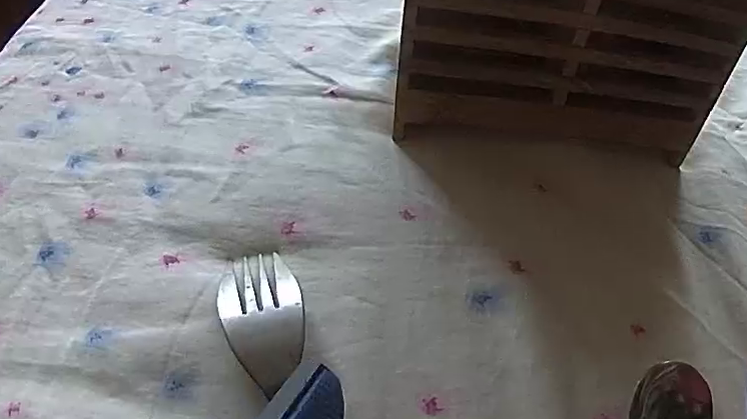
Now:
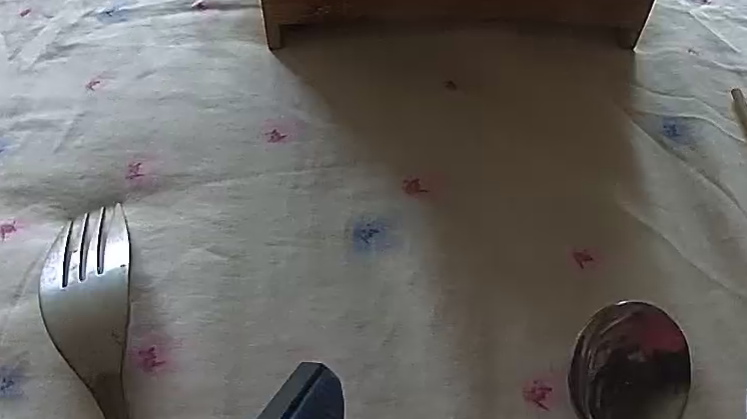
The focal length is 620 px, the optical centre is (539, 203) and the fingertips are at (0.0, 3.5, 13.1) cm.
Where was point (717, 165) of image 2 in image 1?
[739, 266]
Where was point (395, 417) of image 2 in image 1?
out of view
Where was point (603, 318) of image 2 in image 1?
[654, 371]
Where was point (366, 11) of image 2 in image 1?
[476, 120]
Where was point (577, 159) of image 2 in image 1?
[634, 255]
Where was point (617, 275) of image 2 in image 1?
[662, 343]
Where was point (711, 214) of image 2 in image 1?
[732, 303]
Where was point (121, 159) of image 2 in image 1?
[276, 217]
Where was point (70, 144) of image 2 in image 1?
[227, 197]
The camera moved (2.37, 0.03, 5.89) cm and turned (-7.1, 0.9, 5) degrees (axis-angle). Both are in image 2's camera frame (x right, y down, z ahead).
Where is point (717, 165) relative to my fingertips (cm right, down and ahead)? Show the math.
Same point in image 1: (739, 266)
Lens distortion: too large to triangulate
Estimated depth ≈ 20.2 cm
Right of the camera ≈ 6.0 cm
Down from the camera ≈ -1.3 cm
Offset = (right, down, depth) − fingertips = (6.0, -1.3, 20.2) − (0.0, 3.5, 13.1) = (6.0, -4.8, 7.1) cm
Would the fingertips close on that exact spot? no
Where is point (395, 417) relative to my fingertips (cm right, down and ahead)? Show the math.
Same point in image 1: out of view, so can't triangulate
Estimated depth ≈ 13.1 cm
Right of the camera ≈ -3.3 cm
Down from the camera ≈ 4.8 cm
Offset = (right, down, depth) − fingertips = (-3.3, 4.8, 13.1) − (0.0, 3.5, 13.1) = (-3.3, 1.3, 0.0) cm
Would the fingertips close on that exact spot? maybe
